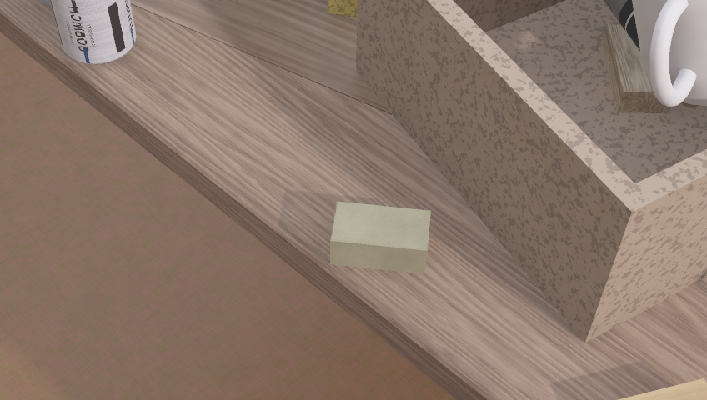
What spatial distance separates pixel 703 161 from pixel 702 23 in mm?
77

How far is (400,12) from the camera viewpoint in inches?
25.22

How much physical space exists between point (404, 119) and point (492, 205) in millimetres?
100

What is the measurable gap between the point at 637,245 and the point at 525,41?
262 millimetres

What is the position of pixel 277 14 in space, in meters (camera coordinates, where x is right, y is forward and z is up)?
(-0.057, 0.777, 0.139)

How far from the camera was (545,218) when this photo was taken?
22.90 inches

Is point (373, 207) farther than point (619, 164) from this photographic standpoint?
No

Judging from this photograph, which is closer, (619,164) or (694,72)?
(694,72)

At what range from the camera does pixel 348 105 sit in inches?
28.29

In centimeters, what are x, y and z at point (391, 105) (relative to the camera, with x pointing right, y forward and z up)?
(2.6, 70.7, 6.5)

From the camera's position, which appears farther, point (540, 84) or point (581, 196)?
point (540, 84)

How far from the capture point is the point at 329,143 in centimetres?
69.5

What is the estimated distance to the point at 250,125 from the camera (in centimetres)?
70.5

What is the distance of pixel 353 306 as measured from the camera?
0.630 metres

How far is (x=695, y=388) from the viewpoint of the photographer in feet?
1.826

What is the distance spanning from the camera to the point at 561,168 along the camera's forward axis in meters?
0.546

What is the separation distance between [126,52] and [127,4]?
0.122 feet

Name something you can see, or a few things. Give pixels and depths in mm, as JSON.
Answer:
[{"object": "mug", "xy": [681, 52], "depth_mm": 571}]
